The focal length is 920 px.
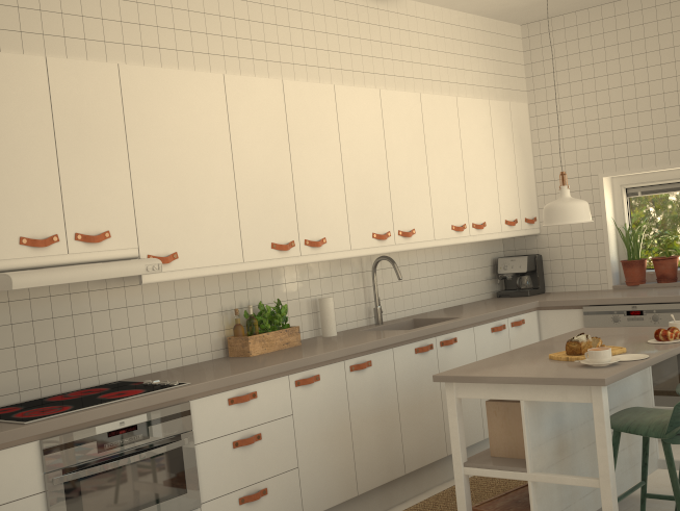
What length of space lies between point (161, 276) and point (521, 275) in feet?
10.6

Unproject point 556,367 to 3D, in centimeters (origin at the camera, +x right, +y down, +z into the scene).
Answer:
(89, 46, 373)

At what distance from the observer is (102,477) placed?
358 cm

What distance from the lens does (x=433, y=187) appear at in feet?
18.8

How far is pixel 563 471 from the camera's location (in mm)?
3877

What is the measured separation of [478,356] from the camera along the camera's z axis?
5597 mm

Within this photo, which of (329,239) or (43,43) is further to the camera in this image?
(329,239)

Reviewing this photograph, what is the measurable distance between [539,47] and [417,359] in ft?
9.03

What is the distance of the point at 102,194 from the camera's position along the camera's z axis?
3.94 m

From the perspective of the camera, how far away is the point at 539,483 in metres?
3.72

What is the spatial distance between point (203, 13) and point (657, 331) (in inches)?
102

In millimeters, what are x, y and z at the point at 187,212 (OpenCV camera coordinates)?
(-695, -195, 4275)

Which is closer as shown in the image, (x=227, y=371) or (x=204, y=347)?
(x=227, y=371)

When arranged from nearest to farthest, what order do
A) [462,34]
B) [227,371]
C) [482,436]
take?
1. [227,371]
2. [482,436]
3. [462,34]

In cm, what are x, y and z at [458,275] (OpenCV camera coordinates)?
(83, 14, 647)

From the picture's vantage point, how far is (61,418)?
3445mm

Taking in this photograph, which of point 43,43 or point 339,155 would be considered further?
point 339,155

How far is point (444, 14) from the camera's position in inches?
235

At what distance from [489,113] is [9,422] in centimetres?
395

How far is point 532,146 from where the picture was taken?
672cm

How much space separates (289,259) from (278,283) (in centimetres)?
42

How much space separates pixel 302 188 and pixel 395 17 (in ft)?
4.63

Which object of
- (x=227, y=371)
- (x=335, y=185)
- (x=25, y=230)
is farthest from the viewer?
(x=335, y=185)
